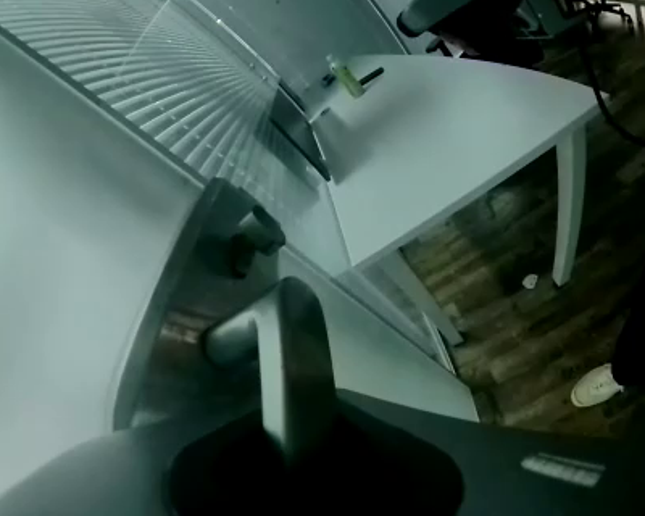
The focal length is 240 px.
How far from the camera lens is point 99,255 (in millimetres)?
130

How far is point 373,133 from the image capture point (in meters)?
0.68

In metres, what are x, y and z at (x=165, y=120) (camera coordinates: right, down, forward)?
(-0.211, -0.191, 0.269)

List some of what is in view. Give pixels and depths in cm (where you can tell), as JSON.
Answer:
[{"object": "floor", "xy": [516, 291], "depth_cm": 84.4}, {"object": "grey lever", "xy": [292, 347]}]

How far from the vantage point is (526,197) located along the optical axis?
3.242 ft

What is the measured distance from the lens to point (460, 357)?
872 millimetres

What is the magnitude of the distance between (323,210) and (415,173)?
214mm

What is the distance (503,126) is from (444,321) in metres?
0.59

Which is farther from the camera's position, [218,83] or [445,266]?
[445,266]

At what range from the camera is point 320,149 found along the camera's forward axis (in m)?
0.90

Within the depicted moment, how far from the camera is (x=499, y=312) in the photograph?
858 mm

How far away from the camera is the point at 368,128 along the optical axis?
72.1 cm

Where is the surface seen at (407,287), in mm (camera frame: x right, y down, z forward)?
(208, 72, 577)

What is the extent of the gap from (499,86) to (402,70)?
0.55 m

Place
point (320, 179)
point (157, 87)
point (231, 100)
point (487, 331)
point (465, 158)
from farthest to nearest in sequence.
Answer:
1. point (487, 331)
2. point (320, 179)
3. point (231, 100)
4. point (465, 158)
5. point (157, 87)

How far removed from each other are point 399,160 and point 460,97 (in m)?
0.24

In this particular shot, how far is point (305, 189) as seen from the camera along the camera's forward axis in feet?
1.79

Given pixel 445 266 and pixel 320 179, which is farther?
pixel 445 266
